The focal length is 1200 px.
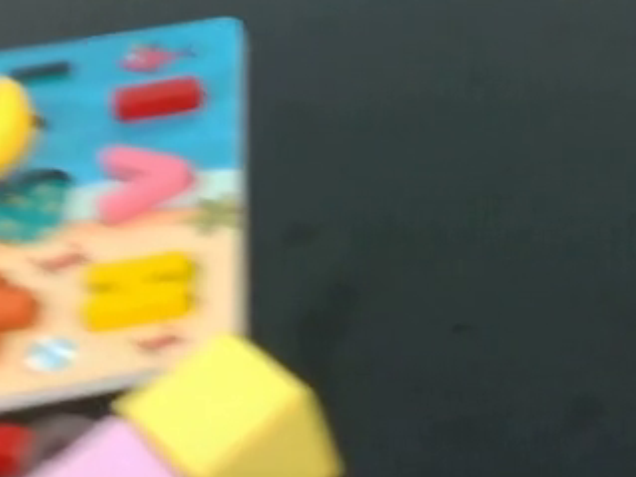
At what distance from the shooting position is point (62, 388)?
36.2 centimetres

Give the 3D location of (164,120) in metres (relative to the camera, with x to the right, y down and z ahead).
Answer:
(-0.057, -0.044, 0.449)

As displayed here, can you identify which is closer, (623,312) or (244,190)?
(623,312)

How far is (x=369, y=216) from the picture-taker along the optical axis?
39.8 cm

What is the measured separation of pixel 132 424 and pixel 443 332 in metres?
0.098

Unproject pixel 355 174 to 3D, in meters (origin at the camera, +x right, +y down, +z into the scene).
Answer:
(0.013, -0.022, 0.414)

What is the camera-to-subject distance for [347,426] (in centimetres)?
33.9

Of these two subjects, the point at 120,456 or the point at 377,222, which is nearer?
the point at 120,456

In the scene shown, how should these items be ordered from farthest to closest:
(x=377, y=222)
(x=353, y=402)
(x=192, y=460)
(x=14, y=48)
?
(x=14, y=48) → (x=377, y=222) → (x=353, y=402) → (x=192, y=460)

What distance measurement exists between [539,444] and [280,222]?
0.407 feet

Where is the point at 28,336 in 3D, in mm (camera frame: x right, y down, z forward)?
(-88, 30, 378)

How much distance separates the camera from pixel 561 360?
34.0 cm

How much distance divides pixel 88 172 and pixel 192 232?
0.054m

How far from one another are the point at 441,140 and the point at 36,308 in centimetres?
14.6

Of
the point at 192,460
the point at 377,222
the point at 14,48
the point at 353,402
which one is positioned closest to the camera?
the point at 192,460

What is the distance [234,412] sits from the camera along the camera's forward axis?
11.96 inches

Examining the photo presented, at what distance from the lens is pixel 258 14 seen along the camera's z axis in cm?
49.6

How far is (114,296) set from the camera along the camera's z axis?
379 millimetres

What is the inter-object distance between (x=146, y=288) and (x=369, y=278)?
0.069 metres

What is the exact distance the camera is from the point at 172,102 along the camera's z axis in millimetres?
452

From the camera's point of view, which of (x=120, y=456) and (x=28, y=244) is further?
(x=28, y=244)

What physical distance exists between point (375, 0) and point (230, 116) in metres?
0.088

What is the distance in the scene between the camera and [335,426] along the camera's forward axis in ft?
1.114
